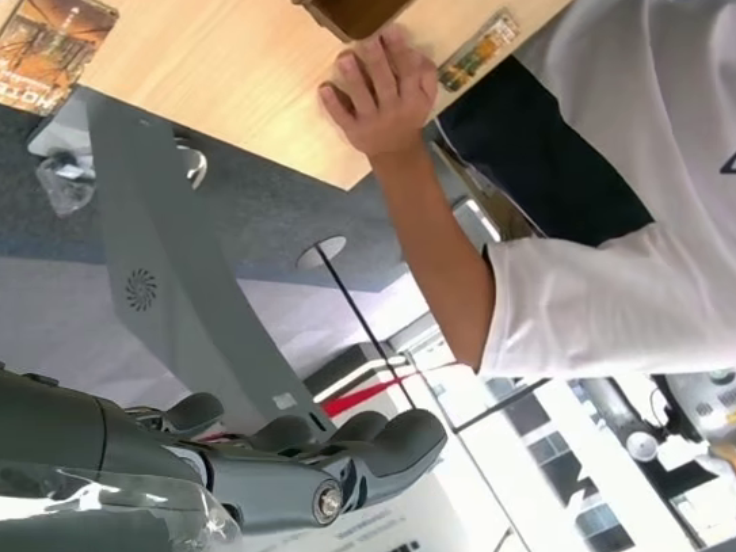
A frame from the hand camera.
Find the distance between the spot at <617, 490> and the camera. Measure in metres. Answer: Looks like 4.387 m.
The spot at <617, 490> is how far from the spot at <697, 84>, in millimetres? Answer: About 4313 mm apart.
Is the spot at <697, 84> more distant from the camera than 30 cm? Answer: Yep.
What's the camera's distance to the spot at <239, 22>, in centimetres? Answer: Looks like 39.5 cm.
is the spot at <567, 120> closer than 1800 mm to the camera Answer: Yep.
